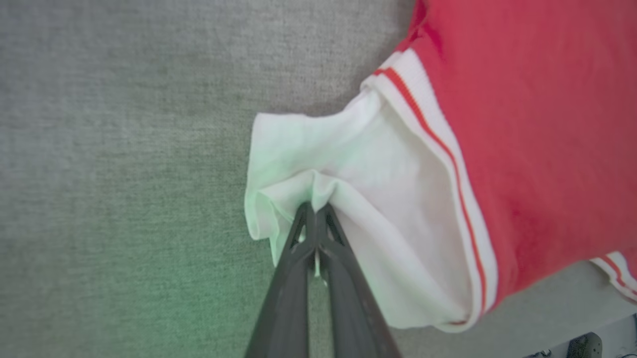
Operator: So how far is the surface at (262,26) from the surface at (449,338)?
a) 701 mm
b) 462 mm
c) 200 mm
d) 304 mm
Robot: c
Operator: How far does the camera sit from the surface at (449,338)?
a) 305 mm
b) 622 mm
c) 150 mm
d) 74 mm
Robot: c
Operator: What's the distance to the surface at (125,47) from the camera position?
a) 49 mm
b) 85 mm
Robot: b
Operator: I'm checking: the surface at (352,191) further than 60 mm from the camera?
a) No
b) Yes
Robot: b
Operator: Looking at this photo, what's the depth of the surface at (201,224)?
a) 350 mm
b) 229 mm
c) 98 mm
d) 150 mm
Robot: c
